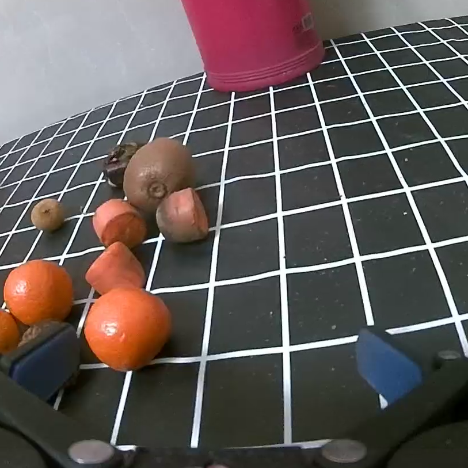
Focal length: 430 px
With the kiwi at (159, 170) as reference, select right or left: where is the small brown round fruit at (48, 214) in the image?
[1] right [2] left

2

Pretend the robot grabs the small brown round fruit at (48, 214) and brings it to the orange at (128, 326). Does the gripper carry it left or right in the frame?
[1] left [2] right

2

width of the orange at (128, 326) more than 0.05 m?
[1] Yes [2] No

2

